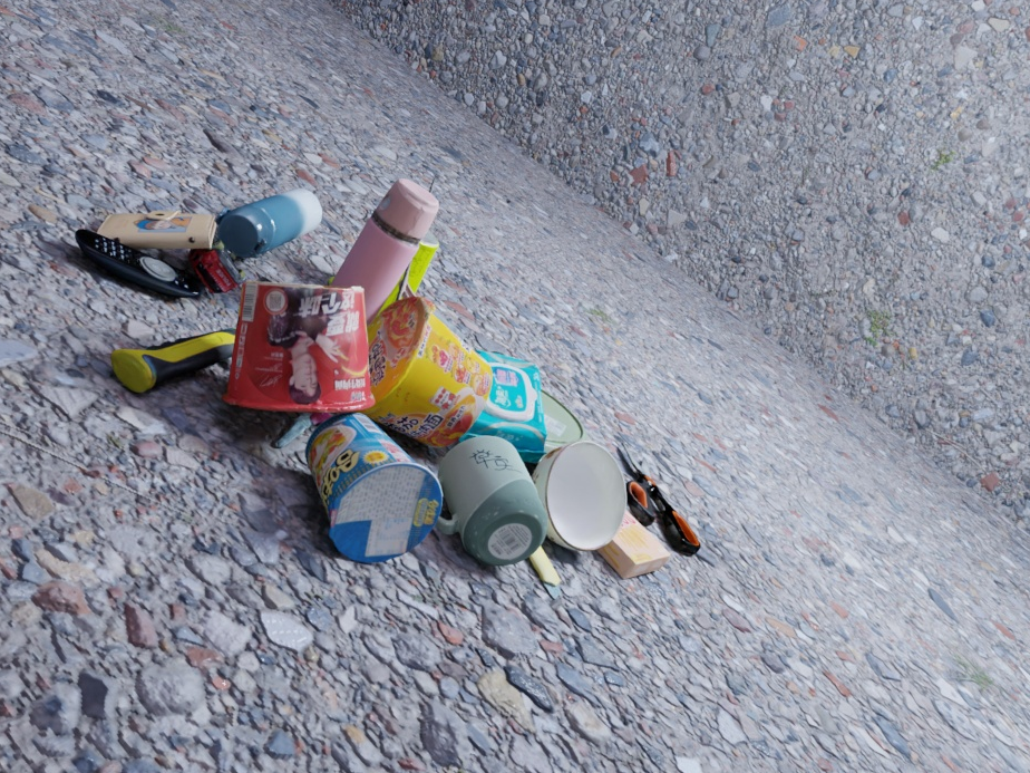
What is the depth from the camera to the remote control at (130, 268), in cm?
102.5
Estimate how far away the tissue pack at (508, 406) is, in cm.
111.2
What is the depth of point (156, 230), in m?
1.07
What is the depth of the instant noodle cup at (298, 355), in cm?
91.6
